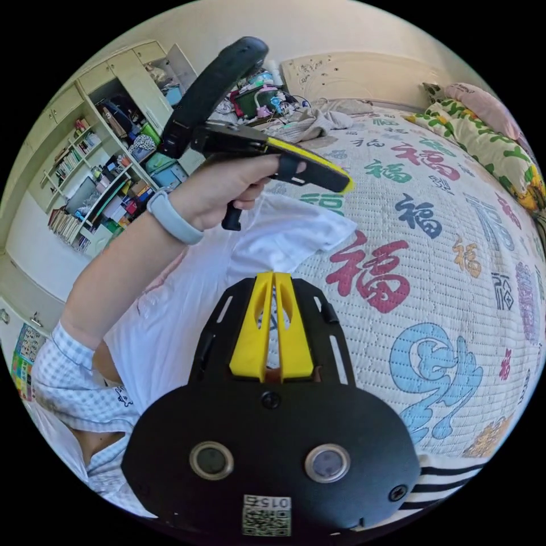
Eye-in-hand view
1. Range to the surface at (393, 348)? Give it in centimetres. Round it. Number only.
13
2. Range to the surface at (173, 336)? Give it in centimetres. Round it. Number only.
24
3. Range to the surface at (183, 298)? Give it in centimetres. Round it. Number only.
27
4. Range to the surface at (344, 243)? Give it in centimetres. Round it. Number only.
21
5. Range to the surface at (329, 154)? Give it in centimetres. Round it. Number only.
35
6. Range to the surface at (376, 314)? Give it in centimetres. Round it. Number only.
15
